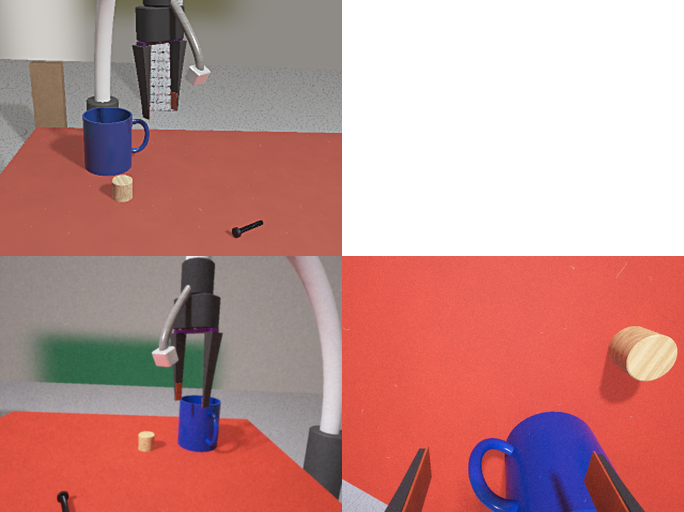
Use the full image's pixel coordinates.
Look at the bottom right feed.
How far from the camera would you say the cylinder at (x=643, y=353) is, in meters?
Roughly 0.171 meters.

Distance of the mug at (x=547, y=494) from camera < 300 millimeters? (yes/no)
yes

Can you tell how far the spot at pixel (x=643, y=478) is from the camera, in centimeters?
The depth is 26.5 centimeters.

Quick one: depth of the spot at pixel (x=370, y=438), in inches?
Maybe 9.0 inches.

